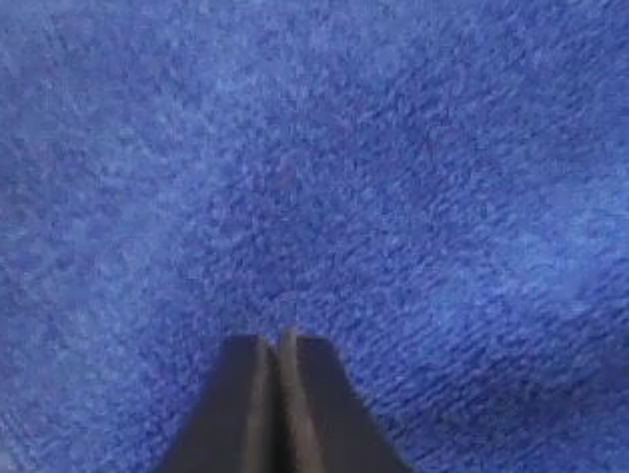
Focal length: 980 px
Q1. How far is the blue towel near x=425, y=11 from me, looking through this camera, in millimeters?
A1. 164 mm

Q2. Can you tell how far the surface at x=83, y=449 is from the camera, in millimeters?
A2. 133 mm

